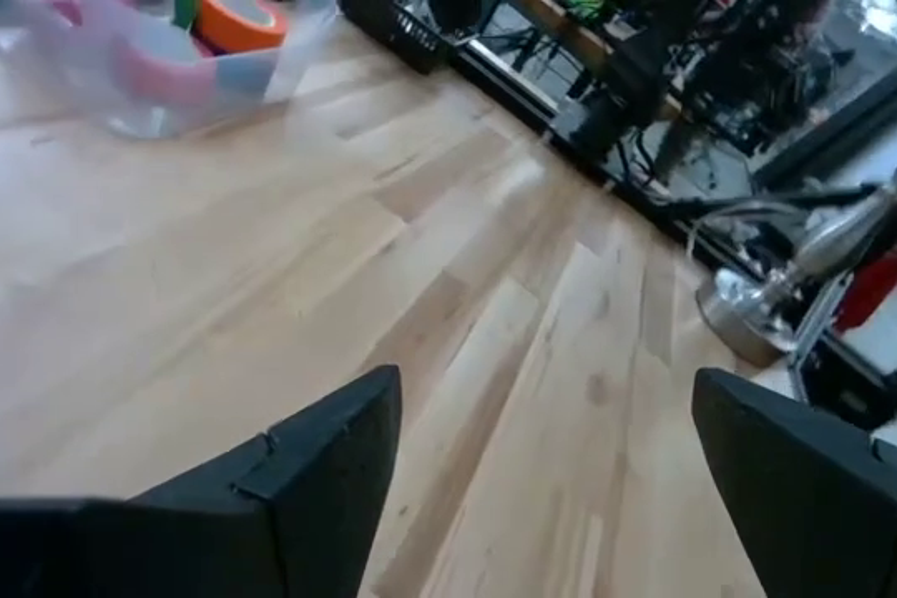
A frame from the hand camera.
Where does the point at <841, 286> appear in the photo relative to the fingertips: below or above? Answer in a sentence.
In the photo, the point at <841, 286> is above the fingertips.

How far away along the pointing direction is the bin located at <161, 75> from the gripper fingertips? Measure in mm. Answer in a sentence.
Along the gripper's pointing direction, the bin located at <161, 75> lies ahead of the fingertips by 251 millimeters.

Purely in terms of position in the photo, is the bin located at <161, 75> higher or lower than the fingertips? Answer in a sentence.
The bin located at <161, 75> is higher in the photo.

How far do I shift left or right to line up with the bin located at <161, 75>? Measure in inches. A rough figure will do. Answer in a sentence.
Lining my fingers up with the bin located at <161, 75> takes a sideways move of 8 inches left.

